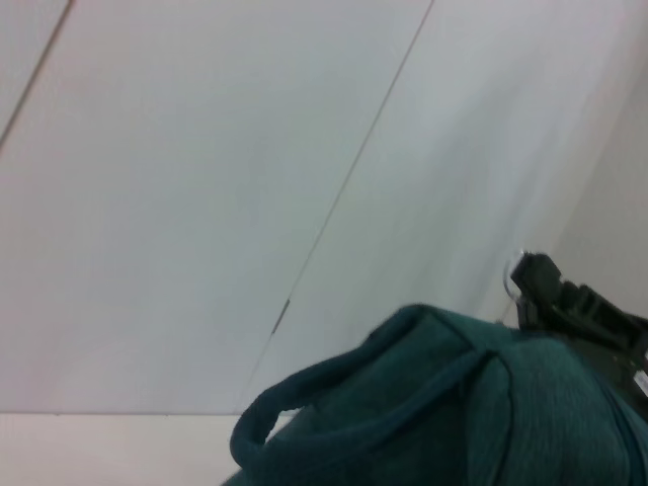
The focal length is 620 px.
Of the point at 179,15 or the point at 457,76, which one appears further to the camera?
the point at 457,76

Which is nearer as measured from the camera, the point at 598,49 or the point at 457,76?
the point at 457,76

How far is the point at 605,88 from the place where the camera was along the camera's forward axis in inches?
52.44

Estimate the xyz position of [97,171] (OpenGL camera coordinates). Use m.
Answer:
(-0.155, 0.052, -0.436)

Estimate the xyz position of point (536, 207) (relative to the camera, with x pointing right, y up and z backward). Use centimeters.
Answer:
(44.7, 7.9, -127.1)

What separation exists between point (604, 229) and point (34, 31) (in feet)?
4.743

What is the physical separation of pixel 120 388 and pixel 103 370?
0.033 meters

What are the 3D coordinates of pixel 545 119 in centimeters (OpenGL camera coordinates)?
(40.6, 22.6, -111.3)

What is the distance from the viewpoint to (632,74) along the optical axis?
145.7 centimetres

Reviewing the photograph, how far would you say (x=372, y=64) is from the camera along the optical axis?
0.643 m

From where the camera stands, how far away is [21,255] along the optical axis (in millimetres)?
416

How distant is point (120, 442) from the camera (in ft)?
1.652

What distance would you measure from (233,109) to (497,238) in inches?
30.38

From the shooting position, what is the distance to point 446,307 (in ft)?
3.580

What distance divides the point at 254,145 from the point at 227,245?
0.097 m

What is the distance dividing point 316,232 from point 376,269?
0.569 ft

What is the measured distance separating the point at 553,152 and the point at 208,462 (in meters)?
0.946

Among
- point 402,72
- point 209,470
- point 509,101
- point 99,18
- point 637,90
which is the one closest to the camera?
point 99,18

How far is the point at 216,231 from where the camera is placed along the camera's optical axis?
55.5 cm

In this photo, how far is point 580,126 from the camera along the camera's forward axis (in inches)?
50.81

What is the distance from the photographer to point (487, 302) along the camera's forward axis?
1.265 meters

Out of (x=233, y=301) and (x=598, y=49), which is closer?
(x=233, y=301)

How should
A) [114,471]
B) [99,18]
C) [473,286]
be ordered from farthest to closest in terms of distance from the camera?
[473,286] → [114,471] → [99,18]
